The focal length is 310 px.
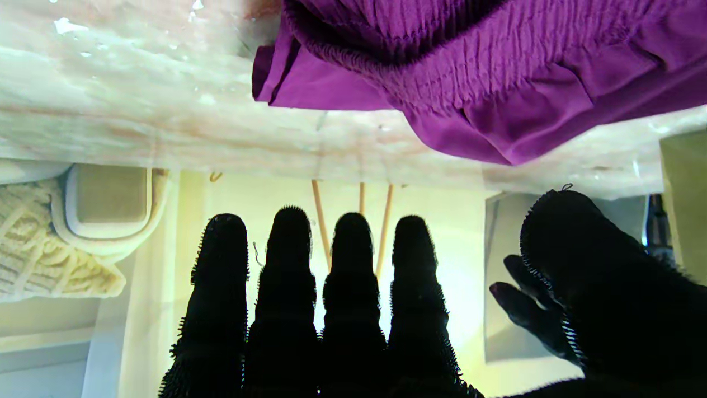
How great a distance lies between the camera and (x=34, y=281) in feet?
1.225

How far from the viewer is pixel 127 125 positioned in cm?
28.0

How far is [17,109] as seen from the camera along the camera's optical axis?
0.239 metres

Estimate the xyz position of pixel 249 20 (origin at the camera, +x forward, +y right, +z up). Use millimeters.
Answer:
(153, -52, 90)

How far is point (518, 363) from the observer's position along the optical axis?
0.710m

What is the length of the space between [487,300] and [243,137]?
634 mm

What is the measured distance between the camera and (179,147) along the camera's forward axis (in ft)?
1.132

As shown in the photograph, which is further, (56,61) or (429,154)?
(429,154)

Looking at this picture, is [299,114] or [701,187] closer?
[299,114]

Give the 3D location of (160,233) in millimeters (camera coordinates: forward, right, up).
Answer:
(465, -298, -54)

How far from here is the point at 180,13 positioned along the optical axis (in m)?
0.147

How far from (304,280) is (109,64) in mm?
196

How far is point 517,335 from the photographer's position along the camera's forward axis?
71.4 centimetres

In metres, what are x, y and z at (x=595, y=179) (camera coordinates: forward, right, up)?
(0.553, 0.433, 0.035)

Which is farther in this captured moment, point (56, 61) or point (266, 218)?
point (266, 218)

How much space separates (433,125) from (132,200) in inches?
17.87

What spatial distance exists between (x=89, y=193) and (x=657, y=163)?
822 millimetres

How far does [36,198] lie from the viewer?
407mm

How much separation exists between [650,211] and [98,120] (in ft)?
3.960

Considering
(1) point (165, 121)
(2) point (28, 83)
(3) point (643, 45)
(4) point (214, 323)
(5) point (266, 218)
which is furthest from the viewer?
(5) point (266, 218)

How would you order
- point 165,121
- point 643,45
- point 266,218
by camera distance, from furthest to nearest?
1. point 266,218
2. point 165,121
3. point 643,45

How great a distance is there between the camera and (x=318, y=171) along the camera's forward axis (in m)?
0.463

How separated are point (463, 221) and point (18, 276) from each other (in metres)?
0.734
